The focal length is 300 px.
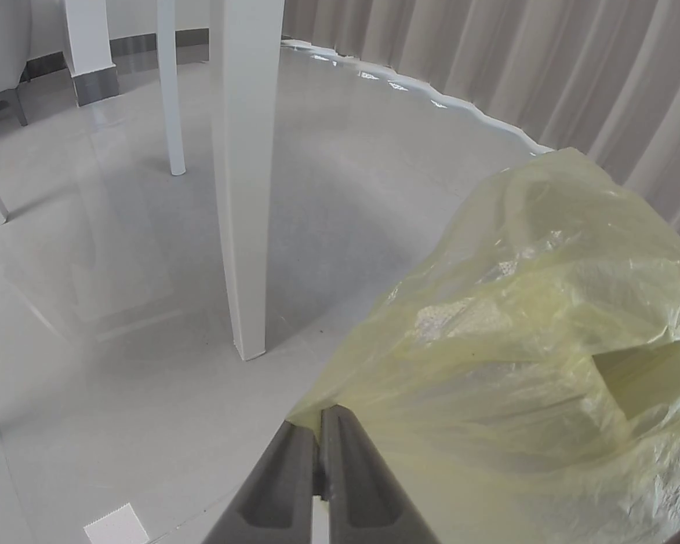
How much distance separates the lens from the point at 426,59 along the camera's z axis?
114.5 centimetres

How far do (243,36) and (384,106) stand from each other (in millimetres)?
980

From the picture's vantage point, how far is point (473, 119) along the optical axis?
42.35 inches

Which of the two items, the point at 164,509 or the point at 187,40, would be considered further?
the point at 187,40

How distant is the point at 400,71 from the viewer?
1.216m

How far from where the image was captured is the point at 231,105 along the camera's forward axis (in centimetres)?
11.6

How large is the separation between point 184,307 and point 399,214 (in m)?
0.375

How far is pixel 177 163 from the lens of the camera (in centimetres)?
45.9

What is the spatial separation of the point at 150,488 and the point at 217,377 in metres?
0.122

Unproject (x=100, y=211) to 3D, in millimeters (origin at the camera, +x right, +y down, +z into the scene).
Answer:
(-378, -93, 382)

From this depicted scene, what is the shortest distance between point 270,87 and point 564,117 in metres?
1.250

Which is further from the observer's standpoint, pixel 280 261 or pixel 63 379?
pixel 280 261

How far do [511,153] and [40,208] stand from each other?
1252 mm

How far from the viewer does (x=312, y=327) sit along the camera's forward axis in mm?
340

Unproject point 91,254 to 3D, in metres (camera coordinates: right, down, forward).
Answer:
(-0.338, -0.020, 0.331)

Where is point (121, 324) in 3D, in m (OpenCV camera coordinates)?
(-0.243, 0.062, 0.284)

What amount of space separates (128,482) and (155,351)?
0.433 feet

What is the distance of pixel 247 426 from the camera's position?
0.254m

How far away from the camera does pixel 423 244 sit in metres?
0.479

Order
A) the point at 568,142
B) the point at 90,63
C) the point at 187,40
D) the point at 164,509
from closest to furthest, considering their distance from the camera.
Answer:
the point at 164,509, the point at 90,63, the point at 568,142, the point at 187,40

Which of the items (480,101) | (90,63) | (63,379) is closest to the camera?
(63,379)

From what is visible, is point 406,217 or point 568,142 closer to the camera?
point 406,217

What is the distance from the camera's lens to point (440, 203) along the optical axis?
577mm
